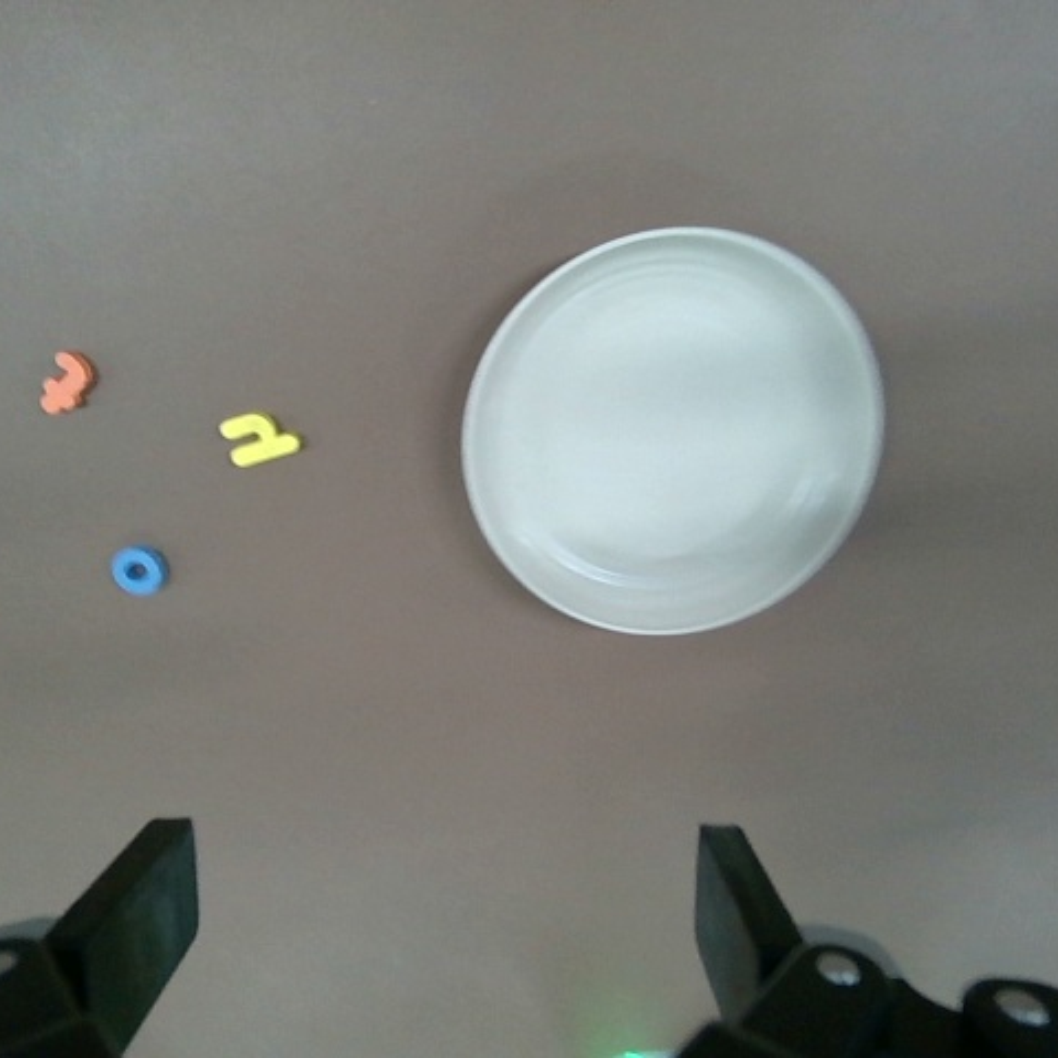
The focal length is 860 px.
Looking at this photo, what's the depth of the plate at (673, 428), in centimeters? about 42.3 centimeters
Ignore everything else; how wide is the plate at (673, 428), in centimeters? about 19.9 centimeters
